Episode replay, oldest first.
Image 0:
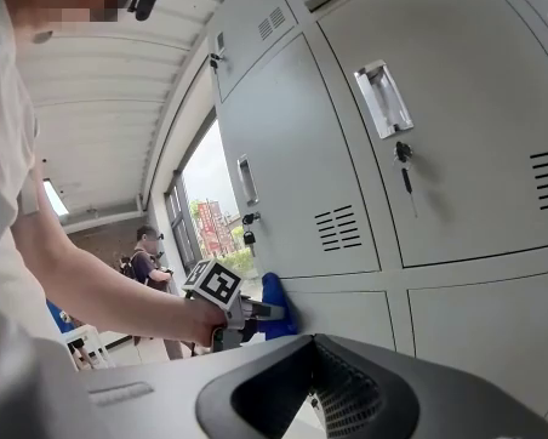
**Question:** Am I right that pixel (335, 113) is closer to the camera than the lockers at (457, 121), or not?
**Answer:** No

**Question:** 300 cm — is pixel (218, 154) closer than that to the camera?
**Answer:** Yes

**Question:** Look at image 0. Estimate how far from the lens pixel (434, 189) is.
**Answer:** ~15.5 cm

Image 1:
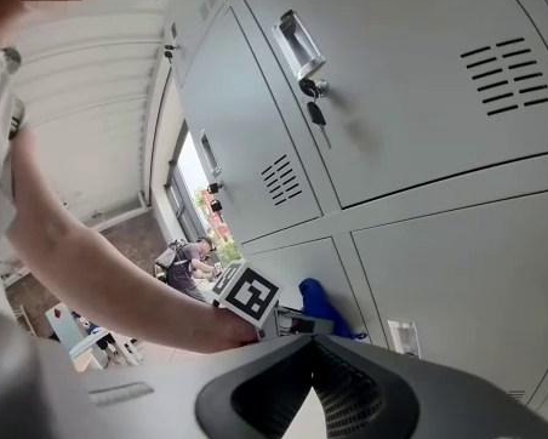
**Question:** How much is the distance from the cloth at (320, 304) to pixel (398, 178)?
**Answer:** ~22.4 cm

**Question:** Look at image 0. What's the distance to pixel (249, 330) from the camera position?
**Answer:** ~32.5 cm

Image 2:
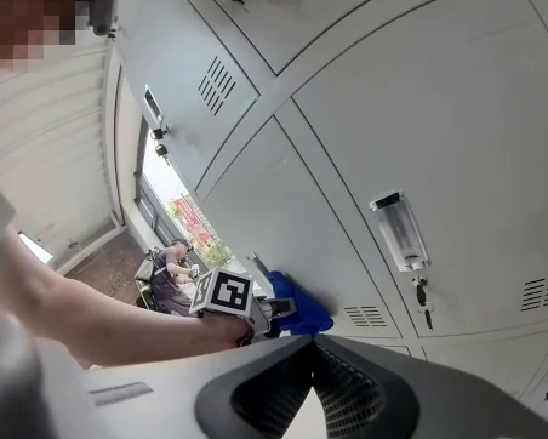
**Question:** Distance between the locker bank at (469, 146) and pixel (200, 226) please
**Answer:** ~307.8 cm

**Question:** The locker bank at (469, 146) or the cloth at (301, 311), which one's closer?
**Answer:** The locker bank

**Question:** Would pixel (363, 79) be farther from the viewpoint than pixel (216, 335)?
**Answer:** No

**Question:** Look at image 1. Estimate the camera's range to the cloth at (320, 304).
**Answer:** ~27.2 cm

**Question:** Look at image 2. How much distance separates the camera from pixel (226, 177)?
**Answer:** ~31.8 cm

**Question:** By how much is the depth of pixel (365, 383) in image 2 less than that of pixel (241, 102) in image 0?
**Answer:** 33.4 cm

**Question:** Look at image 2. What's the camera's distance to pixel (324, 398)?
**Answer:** ~7.2 cm

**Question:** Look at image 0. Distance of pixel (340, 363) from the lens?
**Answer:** ~6.6 cm

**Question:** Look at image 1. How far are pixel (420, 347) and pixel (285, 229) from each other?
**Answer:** ~28.6 cm

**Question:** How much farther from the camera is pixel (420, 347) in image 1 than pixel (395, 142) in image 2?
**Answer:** 2.6 cm

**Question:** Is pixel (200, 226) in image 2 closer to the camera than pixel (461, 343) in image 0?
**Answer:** No

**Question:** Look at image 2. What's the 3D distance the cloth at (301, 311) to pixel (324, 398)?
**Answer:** ~26.2 cm

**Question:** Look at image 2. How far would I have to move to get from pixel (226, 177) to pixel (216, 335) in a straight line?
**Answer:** ~24.5 cm

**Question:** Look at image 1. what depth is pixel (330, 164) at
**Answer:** ~20.9 cm

